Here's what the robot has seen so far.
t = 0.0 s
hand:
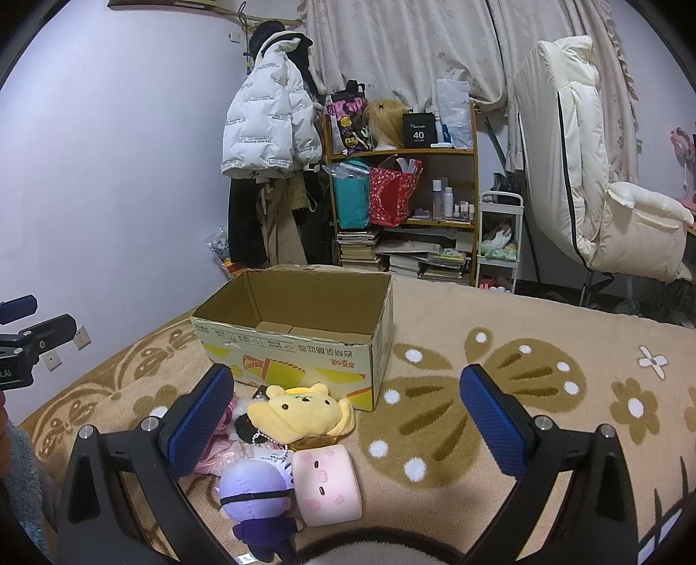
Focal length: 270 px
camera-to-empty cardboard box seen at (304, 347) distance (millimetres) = 264
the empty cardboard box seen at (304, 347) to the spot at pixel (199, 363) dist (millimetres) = 244
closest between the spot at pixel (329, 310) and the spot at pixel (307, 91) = spot at pixel (329, 310)
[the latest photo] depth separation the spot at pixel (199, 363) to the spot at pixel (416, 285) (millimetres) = 199
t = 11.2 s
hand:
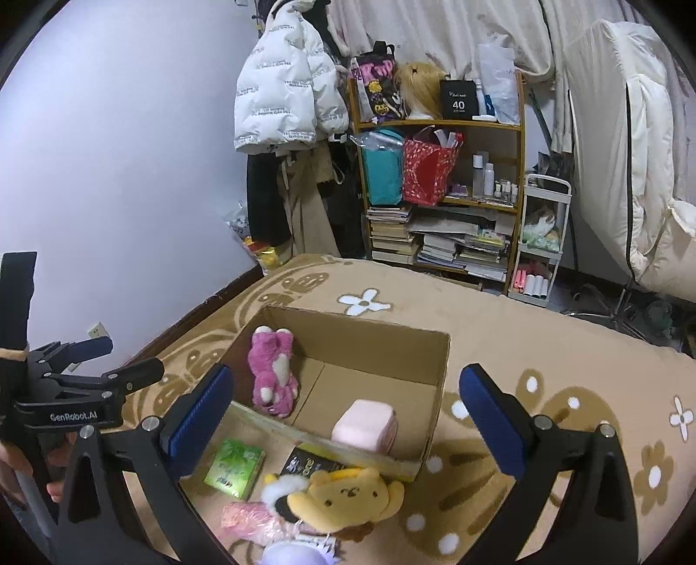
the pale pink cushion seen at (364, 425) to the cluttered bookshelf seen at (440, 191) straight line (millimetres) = 927
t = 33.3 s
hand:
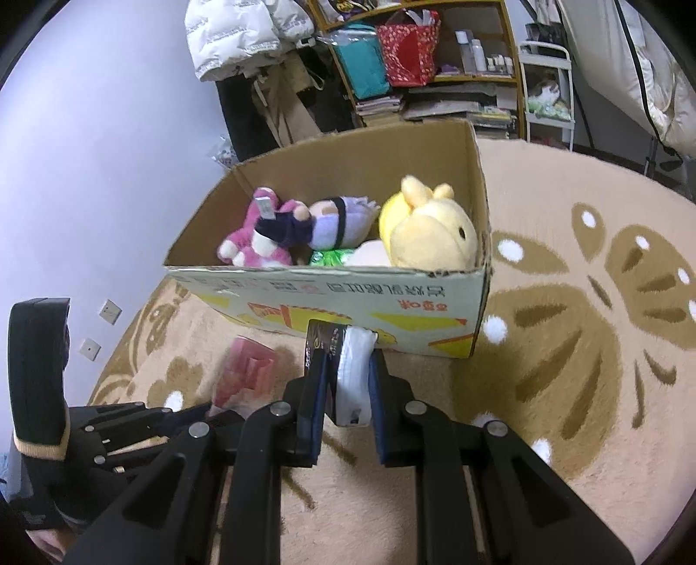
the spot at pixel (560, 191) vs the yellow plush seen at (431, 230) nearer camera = yellow plush seen at (431, 230)
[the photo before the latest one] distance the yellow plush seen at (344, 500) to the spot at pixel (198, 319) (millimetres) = 1291
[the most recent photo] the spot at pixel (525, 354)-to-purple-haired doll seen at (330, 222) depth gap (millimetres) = 55
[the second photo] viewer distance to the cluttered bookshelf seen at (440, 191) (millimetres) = 943
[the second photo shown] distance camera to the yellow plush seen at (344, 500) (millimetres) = 191
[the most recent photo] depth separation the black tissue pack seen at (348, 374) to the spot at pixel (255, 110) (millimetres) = 763
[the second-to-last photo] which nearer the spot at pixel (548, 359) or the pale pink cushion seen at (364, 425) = pale pink cushion seen at (364, 425)
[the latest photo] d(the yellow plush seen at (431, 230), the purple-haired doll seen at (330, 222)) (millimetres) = 117
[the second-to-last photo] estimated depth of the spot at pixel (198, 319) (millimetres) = 1229
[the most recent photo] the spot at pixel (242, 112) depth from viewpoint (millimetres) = 861
